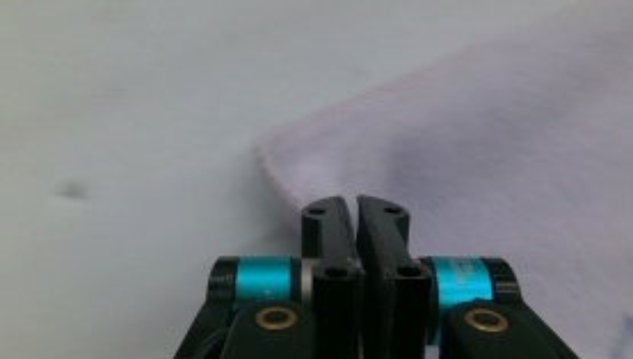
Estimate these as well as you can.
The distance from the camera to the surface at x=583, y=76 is 5.6 inches.
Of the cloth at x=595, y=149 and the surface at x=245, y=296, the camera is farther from the cloth at x=595, y=149.
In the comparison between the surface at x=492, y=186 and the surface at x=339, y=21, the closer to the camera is the surface at x=492, y=186.
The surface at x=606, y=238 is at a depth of 4.0 inches.
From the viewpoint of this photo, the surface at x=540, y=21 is 6.0 inches away.
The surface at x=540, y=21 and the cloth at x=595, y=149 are 1.8 inches apart.
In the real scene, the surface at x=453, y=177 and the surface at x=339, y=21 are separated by 2.6 inches, point to point.
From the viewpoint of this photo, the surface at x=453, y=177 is 4.5 inches away.
